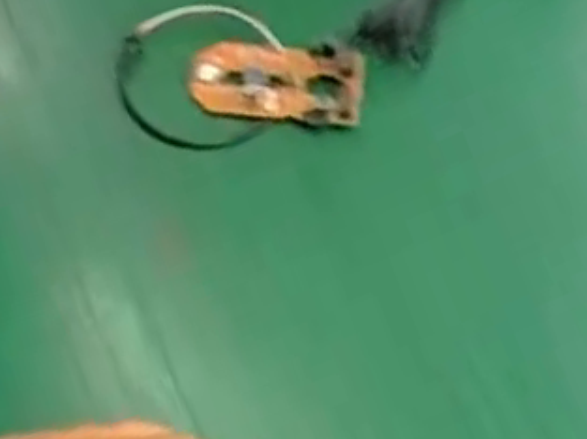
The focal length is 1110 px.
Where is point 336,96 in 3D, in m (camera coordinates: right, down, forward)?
(0.017, -0.050, 0.446)

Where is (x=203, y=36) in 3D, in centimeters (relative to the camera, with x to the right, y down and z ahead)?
(-3.8, -7.8, 46.9)

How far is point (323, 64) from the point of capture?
46.1 centimetres

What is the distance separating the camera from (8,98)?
563 mm

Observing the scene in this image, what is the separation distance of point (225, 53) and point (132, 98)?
0.044m

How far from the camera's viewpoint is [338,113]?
44.8cm

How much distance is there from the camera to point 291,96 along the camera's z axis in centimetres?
45.4

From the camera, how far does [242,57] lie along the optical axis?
1.525ft

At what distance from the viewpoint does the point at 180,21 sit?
0.465 meters

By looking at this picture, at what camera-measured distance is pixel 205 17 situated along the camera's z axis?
0.469 metres

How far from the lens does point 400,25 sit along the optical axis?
1.564 ft

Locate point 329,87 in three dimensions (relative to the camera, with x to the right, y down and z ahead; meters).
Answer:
(0.015, -0.055, 0.461)

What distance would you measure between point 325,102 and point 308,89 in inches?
0.70

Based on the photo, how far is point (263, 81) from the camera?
46.3cm
